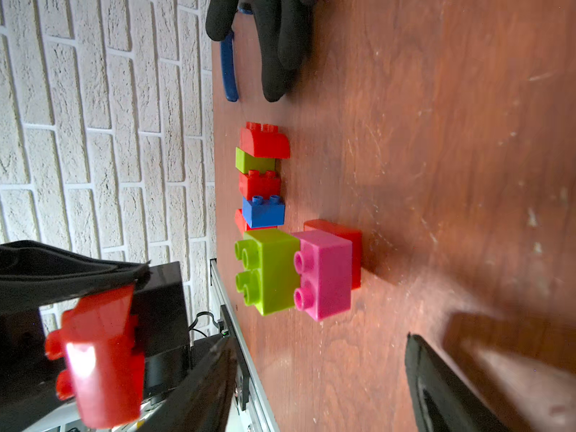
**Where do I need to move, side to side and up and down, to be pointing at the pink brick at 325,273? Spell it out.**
One millimetre to the right and nineteen millimetres up.

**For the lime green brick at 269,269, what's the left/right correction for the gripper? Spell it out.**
Twenty-five millimetres to the left.

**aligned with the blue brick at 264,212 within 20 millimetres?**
No.

